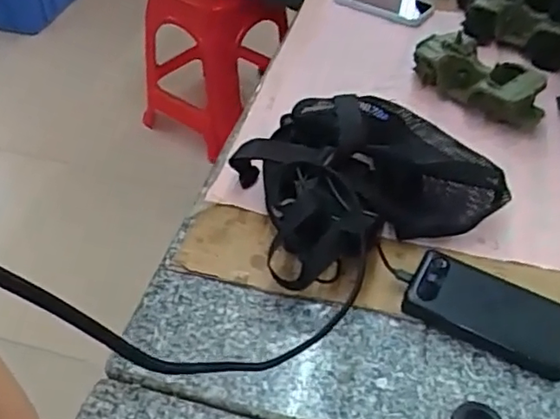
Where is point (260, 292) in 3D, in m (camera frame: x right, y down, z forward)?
(-0.020, 0.085, 0.609)

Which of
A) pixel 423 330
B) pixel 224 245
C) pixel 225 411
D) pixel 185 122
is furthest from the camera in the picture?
pixel 185 122

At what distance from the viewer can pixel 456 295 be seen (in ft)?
1.911

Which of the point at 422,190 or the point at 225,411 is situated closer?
the point at 225,411

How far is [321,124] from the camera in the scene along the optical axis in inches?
26.66

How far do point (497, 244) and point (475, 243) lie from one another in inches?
1.12

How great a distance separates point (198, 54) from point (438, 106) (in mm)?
1462

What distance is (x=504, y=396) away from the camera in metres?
0.539

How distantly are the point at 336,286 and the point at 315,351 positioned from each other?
0.075 metres

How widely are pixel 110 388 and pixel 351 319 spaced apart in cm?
23.5

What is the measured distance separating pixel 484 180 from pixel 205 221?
315 millimetres

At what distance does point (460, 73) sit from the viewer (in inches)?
34.25

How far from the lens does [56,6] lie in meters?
2.630

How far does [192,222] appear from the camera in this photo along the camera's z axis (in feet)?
2.233

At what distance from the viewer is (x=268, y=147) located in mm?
664

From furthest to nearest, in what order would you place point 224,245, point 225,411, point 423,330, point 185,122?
point 185,122 > point 224,245 > point 423,330 > point 225,411

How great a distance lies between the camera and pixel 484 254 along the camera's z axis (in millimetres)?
669

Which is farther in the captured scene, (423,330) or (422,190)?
(422,190)

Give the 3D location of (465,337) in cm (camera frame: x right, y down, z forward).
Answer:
(17.8, 12.3, 57.4)

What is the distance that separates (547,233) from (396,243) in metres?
0.174

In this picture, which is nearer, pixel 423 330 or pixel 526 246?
pixel 423 330

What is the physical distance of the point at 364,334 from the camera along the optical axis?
1.904ft

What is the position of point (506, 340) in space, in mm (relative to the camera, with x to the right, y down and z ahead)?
(214, 124, 563)
